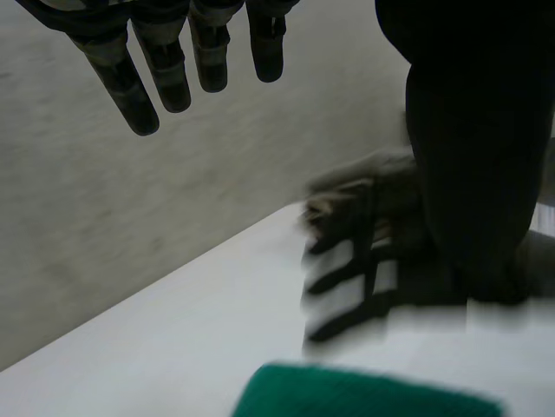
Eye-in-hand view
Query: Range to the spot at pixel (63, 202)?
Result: 23.2 in
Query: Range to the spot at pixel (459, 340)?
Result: 13.4 in
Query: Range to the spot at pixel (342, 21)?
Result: 49.6 in
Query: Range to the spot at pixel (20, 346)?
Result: 21.3 in
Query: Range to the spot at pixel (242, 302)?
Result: 20.3 in
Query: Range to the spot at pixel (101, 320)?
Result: 23.7 in
